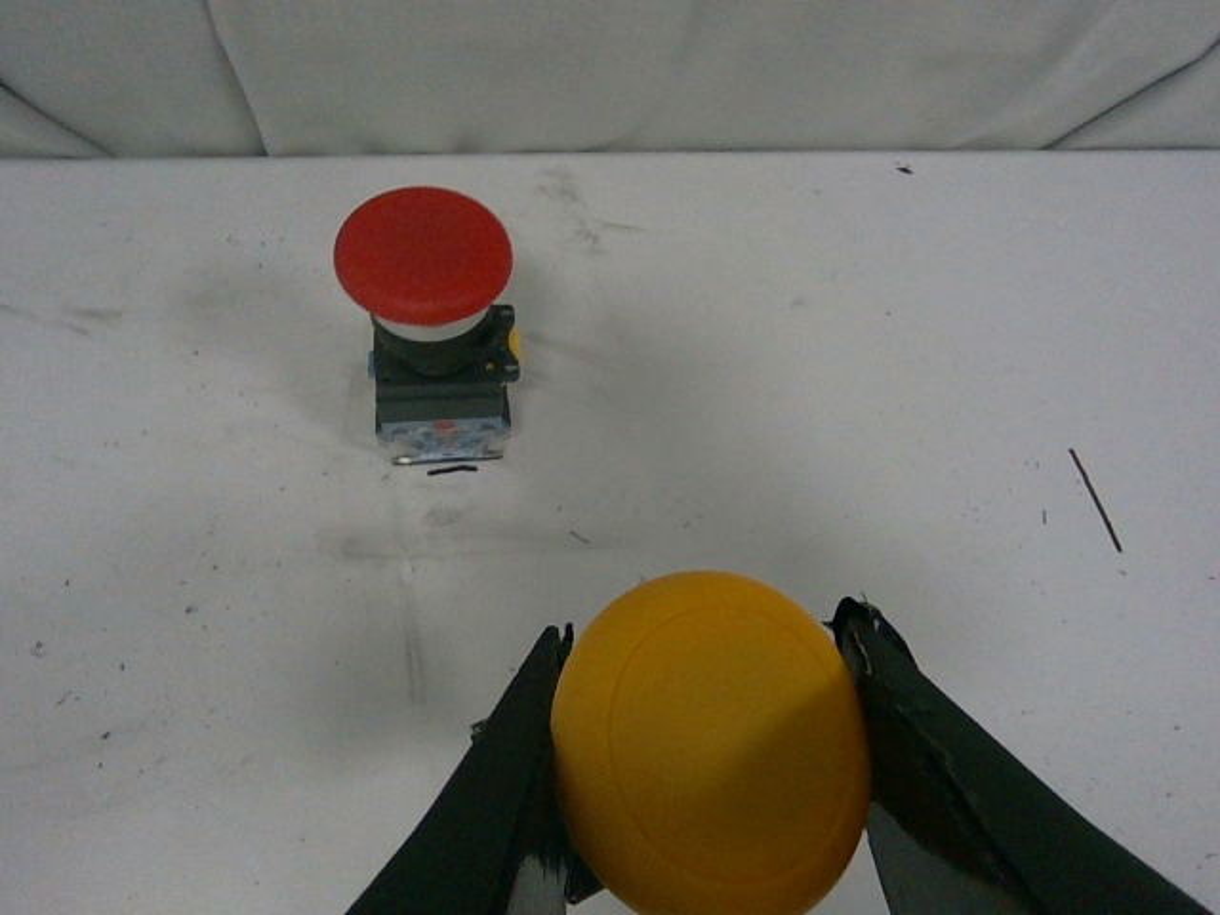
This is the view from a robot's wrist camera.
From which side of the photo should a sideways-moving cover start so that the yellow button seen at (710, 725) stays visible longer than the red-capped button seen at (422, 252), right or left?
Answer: left
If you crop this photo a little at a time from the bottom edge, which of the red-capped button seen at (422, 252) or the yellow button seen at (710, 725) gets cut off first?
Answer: the yellow button
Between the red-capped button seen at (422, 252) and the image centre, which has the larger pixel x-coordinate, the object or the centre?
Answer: the centre
